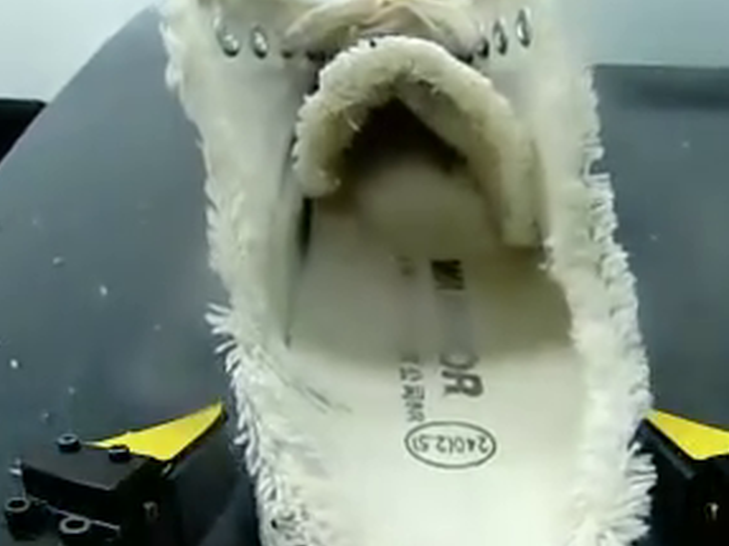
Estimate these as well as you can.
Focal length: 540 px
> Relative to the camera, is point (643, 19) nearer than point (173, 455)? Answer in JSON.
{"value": false}
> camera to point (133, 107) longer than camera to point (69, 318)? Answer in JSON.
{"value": true}
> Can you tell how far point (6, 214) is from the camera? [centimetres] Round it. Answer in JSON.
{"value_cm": 23}
